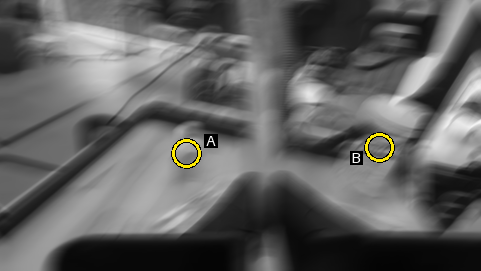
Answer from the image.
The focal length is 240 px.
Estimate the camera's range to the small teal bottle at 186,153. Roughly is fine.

18 inches.

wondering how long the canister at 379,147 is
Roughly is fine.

9 inches.

